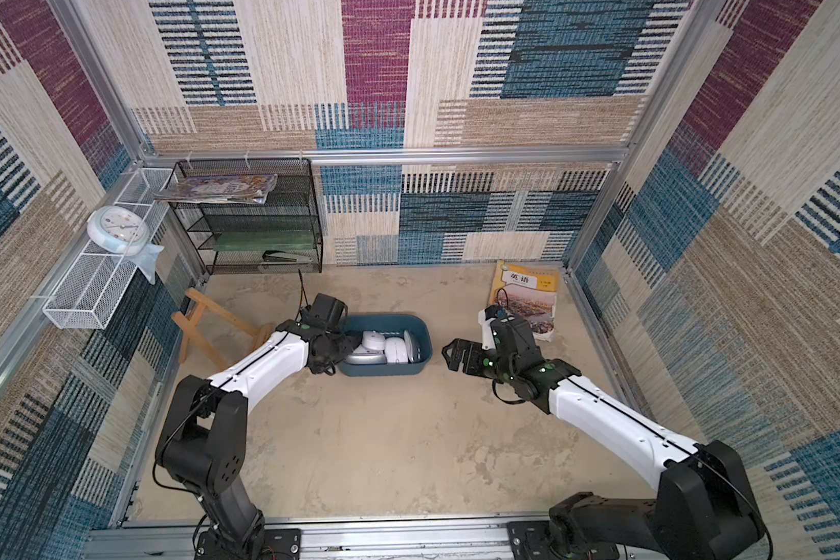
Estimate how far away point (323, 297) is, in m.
0.743
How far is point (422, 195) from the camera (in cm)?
107.4
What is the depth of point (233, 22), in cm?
74.1
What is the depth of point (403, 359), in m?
0.975
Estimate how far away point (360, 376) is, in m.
0.956
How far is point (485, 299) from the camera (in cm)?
113.3
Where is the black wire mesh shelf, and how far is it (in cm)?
(281, 234), 113.8 cm
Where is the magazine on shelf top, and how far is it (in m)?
(218, 185), 0.918 m
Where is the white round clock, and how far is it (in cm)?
(119, 228), 76.2 cm
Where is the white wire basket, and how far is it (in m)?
(124, 227), 0.767 m
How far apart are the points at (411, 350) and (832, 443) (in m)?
0.708
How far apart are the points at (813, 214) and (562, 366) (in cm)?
42.4
